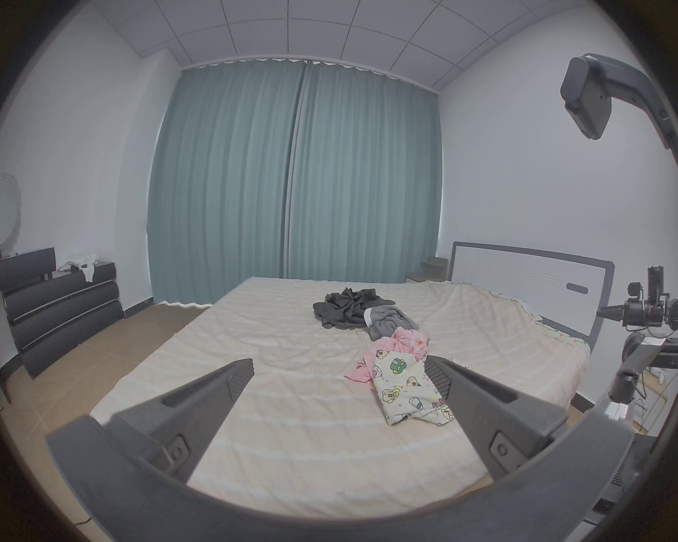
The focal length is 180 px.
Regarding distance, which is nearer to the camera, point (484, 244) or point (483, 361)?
point (483, 361)

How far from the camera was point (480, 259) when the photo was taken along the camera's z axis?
54.00 inches

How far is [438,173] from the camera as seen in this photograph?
185.8 cm

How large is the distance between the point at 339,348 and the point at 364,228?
1423 mm

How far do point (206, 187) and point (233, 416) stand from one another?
75.85 inches

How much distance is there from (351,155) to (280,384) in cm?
193.1

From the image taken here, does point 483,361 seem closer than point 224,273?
Yes

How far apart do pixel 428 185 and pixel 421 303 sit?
58.97 inches

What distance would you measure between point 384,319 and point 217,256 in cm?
166.5

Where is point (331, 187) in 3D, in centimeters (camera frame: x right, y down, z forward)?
(-6.3, -81.4, 167.8)

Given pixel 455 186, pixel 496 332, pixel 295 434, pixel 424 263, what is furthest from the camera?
pixel 424 263

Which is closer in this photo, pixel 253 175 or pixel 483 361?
pixel 483 361

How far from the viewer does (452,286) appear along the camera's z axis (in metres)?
1.259

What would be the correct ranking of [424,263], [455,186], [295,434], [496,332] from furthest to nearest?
[424,263] > [455,186] > [496,332] > [295,434]

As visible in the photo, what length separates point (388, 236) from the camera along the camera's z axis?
74.18 inches

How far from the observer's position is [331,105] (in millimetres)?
1503

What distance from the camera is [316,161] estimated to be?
5.267 feet

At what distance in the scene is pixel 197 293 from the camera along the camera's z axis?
1615mm

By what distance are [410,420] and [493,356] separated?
0.458 metres

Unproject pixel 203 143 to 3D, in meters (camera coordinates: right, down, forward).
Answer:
(-1.343, -1.283, 1.348)

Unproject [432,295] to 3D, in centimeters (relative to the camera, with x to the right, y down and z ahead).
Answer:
(71.5, 18.4, 128.7)

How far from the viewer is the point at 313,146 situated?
5.148ft

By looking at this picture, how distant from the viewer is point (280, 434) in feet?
0.903
